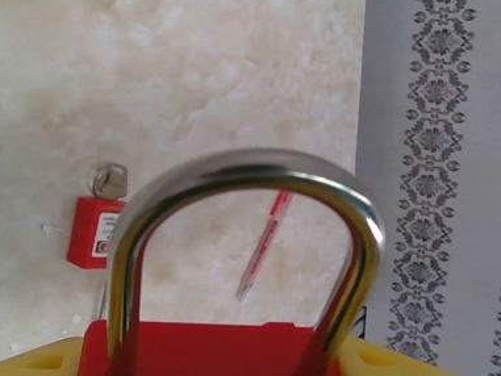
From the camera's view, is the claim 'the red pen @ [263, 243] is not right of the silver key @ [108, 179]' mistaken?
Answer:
Yes
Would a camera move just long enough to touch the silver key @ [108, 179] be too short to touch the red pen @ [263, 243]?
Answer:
Yes
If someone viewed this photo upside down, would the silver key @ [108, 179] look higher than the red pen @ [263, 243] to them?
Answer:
No
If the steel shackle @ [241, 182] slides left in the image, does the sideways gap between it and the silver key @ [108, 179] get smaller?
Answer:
Yes
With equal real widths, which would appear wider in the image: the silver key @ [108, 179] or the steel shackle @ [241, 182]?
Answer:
The steel shackle
